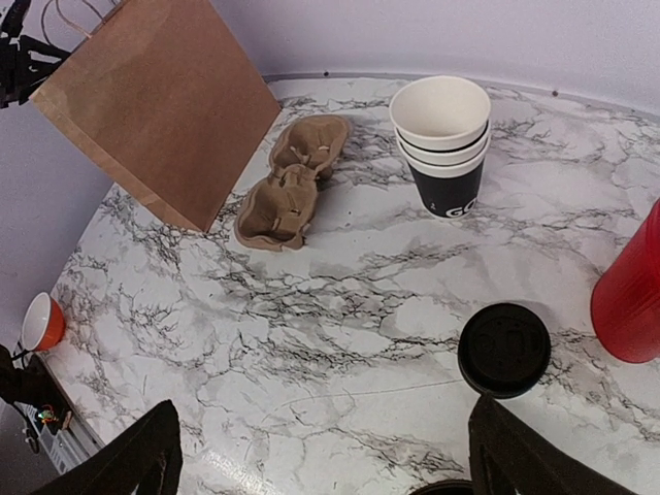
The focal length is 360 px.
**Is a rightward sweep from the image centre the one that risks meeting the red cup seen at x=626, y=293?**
yes

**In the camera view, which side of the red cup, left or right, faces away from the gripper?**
right

